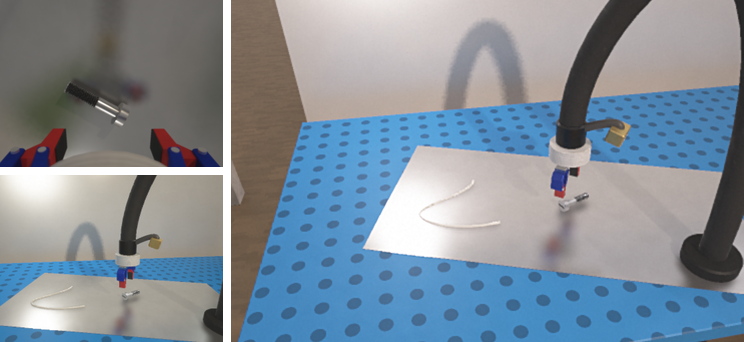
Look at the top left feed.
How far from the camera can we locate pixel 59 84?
165mm

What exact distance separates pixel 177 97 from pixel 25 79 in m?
0.150

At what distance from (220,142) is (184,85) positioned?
0.076m

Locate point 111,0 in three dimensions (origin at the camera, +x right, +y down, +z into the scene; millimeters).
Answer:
(0, -72, 150)

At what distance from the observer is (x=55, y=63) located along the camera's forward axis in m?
0.161

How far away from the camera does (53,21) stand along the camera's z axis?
153 mm

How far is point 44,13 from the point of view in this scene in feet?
0.496

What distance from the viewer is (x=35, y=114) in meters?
0.172

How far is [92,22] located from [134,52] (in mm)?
47

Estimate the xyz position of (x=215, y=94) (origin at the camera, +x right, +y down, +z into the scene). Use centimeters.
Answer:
(10.3, 1.1, 17.1)

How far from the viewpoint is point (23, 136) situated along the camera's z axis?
177mm

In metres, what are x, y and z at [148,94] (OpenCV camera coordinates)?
(0.036, 0.011, 0.169)

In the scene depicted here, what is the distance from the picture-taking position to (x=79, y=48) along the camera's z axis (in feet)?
0.520

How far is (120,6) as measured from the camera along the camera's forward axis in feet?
0.496

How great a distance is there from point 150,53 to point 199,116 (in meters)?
0.082

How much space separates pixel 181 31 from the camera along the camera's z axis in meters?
0.157

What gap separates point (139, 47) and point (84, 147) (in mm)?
118
